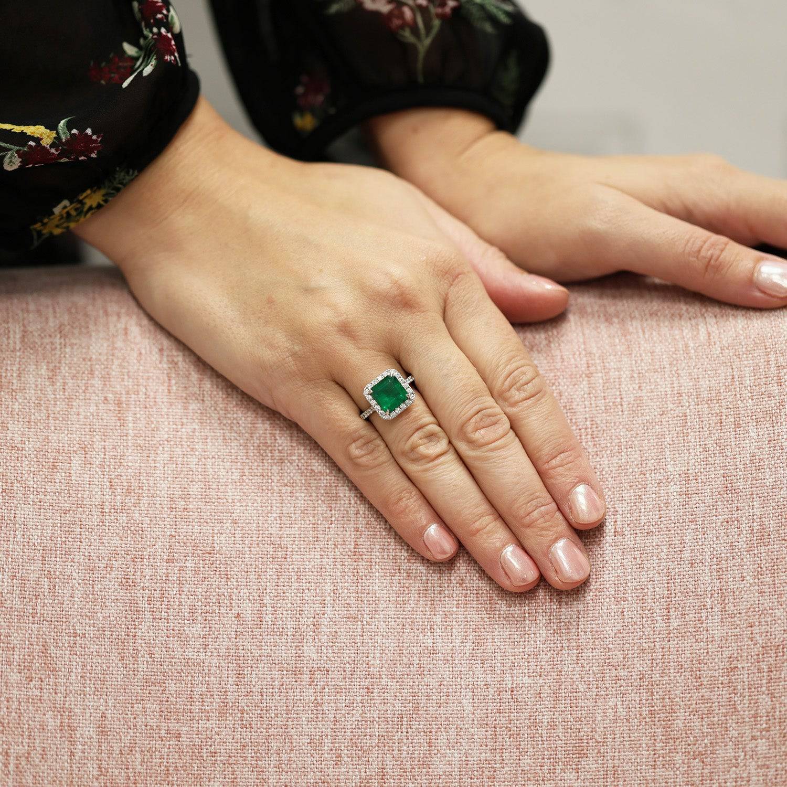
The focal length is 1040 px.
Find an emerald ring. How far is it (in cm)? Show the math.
Location: (389, 394)
Opposite edges: (360, 416), (412, 376)
Span in the image = sqrt((412 - 360)**2 + (416 - 376)**2) = 66 px
True span ~ 1.9 cm
Depth = focal length * true span / span in the image = 1040 * 1.9 / 66 = 29.9 cm
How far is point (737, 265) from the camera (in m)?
0.32
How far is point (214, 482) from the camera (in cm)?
31.2
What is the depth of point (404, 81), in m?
0.37
